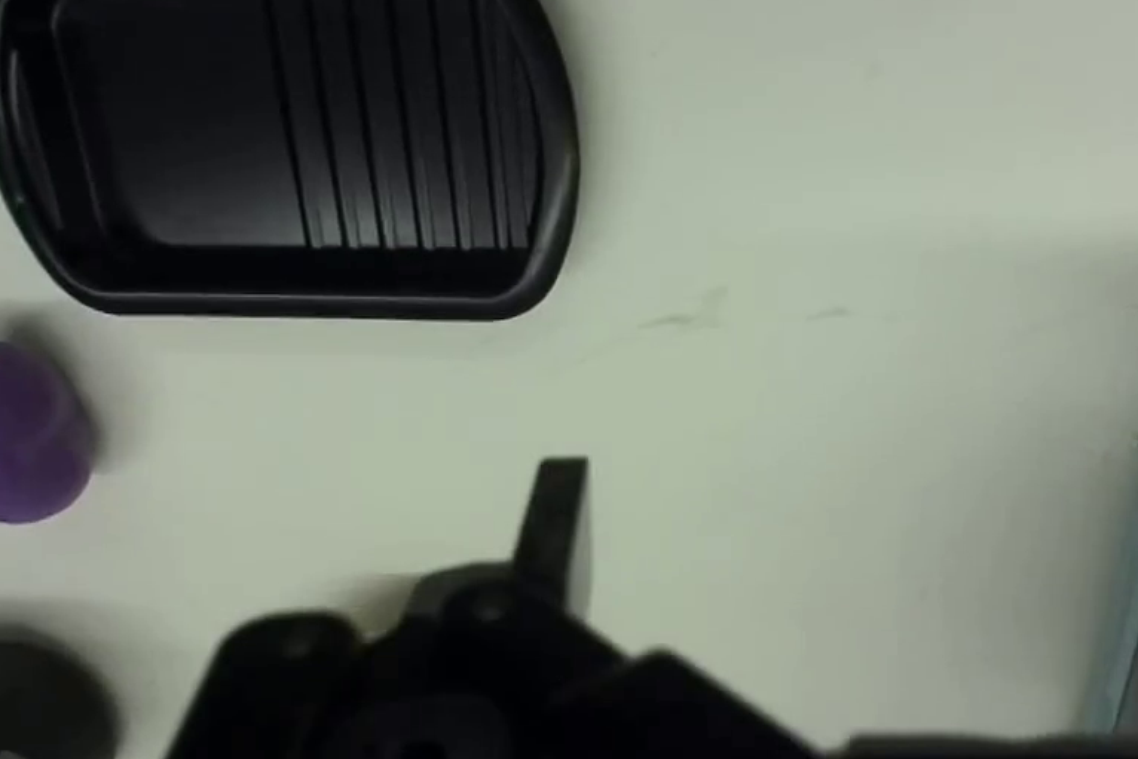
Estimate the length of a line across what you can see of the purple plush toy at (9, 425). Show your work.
Real size ≈ 8.6 cm
Edge pixels: (9, 340), (9, 523)
Apparent size = 523 - 340 = 183 px
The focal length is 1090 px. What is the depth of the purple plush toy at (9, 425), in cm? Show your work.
Depth = focal length · real size / apparent size = 1090 · 8.6 / 183 = 51.2 cm
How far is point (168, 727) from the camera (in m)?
0.623
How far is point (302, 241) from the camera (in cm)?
48.5
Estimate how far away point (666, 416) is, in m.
0.499
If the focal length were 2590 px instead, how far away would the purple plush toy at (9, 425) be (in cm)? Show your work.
Depth = focal length · real size / apparent size = 2590 · 8.6 / 183 = 121.7 cm
